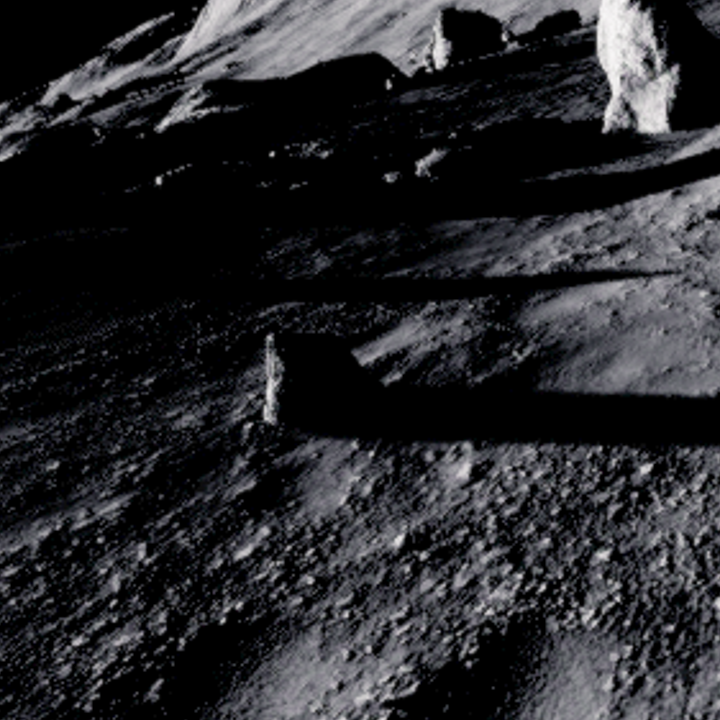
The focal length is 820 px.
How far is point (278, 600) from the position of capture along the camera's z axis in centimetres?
327

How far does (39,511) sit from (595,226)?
19.1ft

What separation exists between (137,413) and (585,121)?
12488 millimetres

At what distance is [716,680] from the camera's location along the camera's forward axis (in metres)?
2.21

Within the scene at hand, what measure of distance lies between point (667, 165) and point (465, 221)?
8.83 feet

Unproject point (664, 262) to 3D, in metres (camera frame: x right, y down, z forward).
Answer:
(2.36, -0.74, 6.15)

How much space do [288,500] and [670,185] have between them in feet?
21.1

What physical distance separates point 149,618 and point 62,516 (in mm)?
1322

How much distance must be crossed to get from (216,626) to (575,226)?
6.37m

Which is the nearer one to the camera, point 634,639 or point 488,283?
point 634,639

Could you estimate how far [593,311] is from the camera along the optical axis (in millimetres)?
5473

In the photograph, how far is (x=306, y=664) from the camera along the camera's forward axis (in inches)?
112

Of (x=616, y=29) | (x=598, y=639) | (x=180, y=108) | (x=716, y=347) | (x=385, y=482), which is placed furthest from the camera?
(x=180, y=108)

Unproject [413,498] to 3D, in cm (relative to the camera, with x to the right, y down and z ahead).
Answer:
(26, 65, 374)

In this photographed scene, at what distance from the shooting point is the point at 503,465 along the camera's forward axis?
12.5ft

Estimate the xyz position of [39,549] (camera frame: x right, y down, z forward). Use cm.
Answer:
(-154, 95, 418)

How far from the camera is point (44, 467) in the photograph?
17.0ft

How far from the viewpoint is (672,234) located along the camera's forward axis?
6.96m

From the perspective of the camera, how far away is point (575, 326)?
5.29 metres

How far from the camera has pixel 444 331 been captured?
5959mm

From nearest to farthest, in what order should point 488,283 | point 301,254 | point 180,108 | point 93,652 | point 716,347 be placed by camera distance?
1. point 93,652
2. point 716,347
3. point 488,283
4. point 301,254
5. point 180,108

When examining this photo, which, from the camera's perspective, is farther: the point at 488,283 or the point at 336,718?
the point at 488,283

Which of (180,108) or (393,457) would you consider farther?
(180,108)
